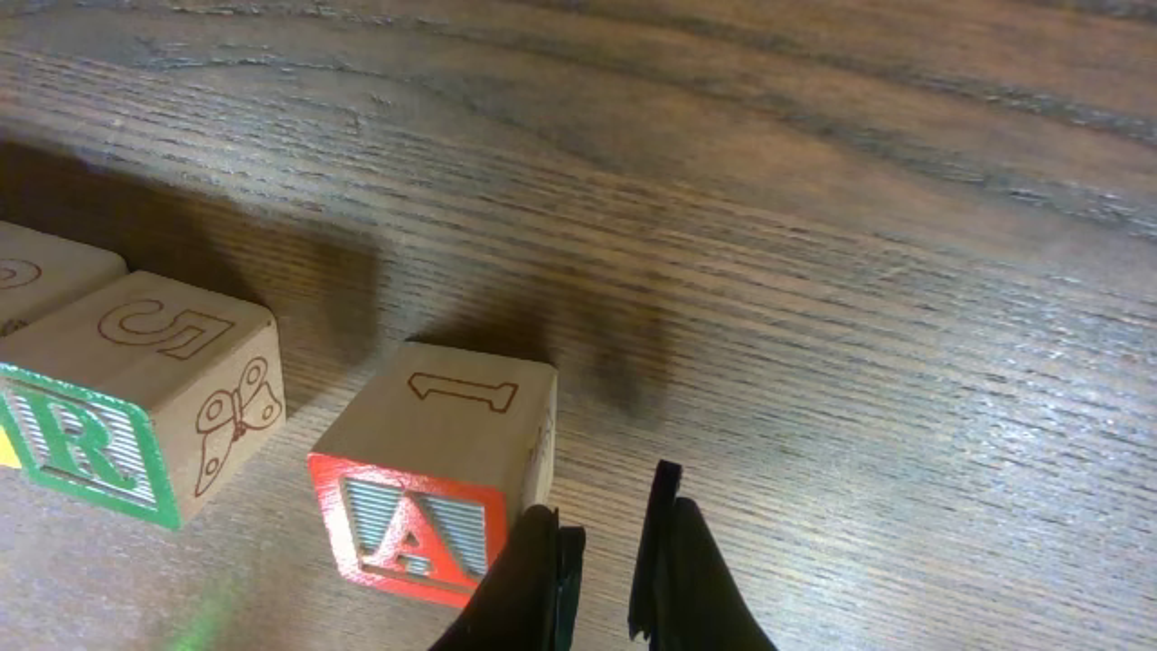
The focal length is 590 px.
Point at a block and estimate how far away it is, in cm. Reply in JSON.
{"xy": [431, 458], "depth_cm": 8.7}
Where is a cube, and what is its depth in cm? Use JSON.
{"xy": [55, 270], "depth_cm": 10.3}
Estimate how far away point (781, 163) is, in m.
0.078
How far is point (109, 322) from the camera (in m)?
0.098
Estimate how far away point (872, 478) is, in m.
0.102
